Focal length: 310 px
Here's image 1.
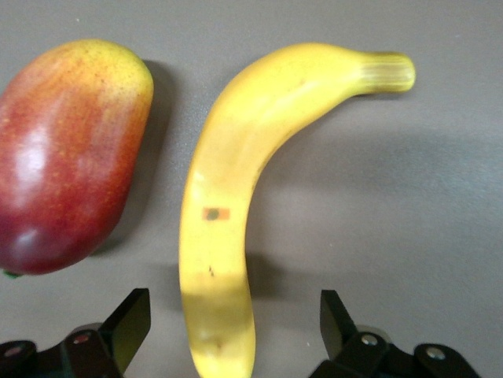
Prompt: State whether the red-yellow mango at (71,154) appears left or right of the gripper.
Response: left

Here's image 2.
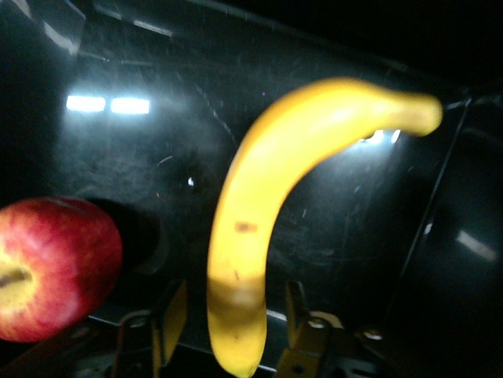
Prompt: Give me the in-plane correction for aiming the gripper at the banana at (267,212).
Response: right 1.7 cm, up 5.4 cm

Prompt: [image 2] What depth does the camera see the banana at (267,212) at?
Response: roughly 14.8 cm

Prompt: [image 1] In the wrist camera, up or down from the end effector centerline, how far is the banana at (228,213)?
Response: up 5.5 cm

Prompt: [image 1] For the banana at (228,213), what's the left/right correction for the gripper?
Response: left 0.1 cm

